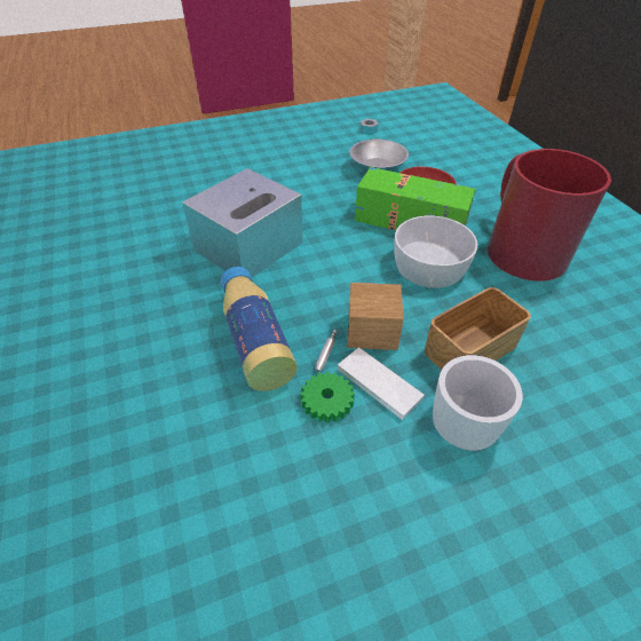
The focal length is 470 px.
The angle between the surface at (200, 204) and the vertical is 89 degrees.
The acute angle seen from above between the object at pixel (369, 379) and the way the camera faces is 45 degrees.
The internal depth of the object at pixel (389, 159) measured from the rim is 2.0 cm.
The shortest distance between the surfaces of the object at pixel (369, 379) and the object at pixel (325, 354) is 1.1 cm.
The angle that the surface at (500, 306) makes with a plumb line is 0 degrees.
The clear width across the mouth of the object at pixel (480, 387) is 5.2 cm.
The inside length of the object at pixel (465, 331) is 7.8 cm.
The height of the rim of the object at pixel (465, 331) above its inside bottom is 3.8 cm.
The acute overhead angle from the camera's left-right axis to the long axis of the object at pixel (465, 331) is 34 degrees.
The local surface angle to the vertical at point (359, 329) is 0 degrees.
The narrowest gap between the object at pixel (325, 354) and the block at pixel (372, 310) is 1.1 cm.
